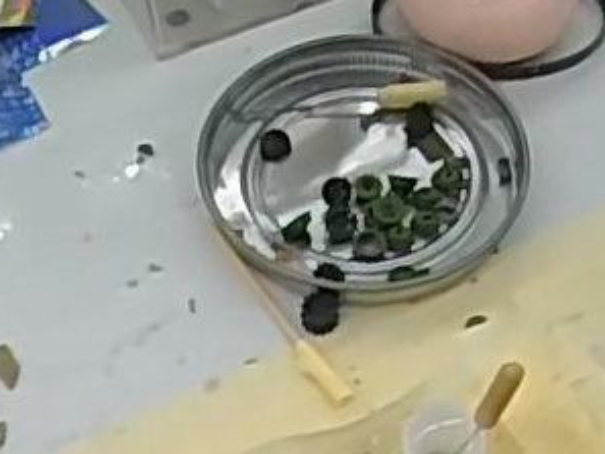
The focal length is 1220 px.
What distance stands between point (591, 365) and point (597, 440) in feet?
0.054

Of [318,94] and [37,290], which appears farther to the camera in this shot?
[318,94]

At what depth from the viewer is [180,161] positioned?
1.027 feet

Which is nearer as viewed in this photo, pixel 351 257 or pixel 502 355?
pixel 502 355

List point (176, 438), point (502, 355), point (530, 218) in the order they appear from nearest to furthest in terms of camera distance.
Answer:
point (502, 355)
point (176, 438)
point (530, 218)

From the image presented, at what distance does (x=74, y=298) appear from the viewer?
0.291 meters

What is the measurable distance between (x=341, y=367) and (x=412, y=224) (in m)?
0.042

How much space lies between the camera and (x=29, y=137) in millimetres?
321

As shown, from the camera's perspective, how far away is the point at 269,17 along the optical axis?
343 millimetres

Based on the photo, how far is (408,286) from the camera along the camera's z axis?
286mm

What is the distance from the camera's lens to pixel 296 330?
0.280 metres

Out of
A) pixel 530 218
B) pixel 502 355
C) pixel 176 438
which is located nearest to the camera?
pixel 502 355

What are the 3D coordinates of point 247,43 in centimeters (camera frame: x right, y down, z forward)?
(-1.5, -5.0, 33.8)

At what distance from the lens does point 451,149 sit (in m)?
0.311

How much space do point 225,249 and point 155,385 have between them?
3.8 centimetres

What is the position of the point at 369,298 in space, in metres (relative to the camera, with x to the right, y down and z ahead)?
(0.016, 0.017, 0.286)

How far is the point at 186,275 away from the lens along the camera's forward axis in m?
0.293

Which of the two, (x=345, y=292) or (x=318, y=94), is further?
(x=318, y=94)

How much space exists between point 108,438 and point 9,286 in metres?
0.048

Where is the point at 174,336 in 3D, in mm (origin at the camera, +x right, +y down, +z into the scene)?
(-29, 25, 284)

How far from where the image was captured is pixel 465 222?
0.972ft

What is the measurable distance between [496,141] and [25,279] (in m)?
0.120
